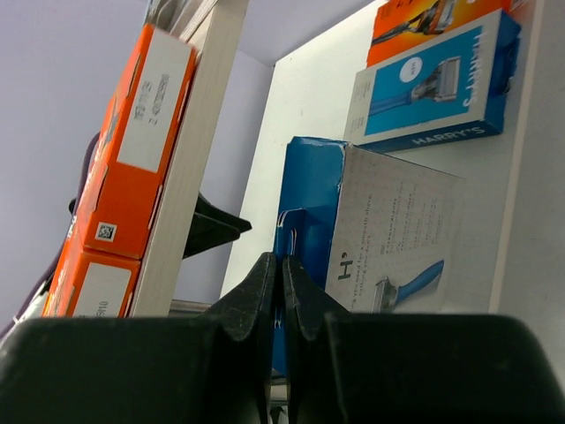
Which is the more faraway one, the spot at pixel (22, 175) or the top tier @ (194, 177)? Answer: spot at pixel (22, 175)
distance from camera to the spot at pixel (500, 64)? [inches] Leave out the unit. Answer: 12.0
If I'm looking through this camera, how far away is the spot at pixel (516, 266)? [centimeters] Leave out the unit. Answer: 33.3
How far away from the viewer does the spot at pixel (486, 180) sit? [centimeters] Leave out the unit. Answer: 31.6
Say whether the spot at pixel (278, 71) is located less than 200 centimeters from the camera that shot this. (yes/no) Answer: Yes
